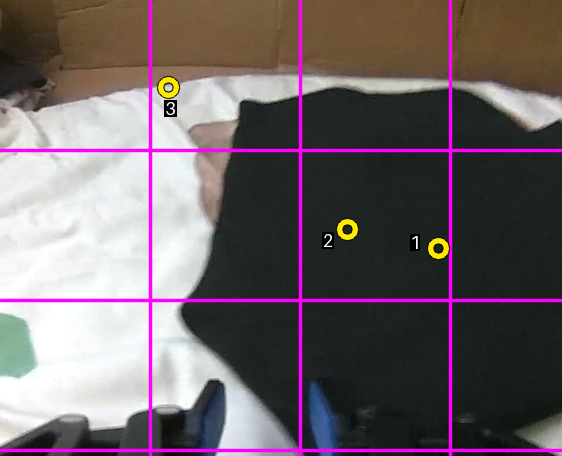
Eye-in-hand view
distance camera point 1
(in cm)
22.6

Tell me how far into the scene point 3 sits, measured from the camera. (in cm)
36.4

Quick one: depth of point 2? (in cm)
23.5

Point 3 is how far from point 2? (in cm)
22.2

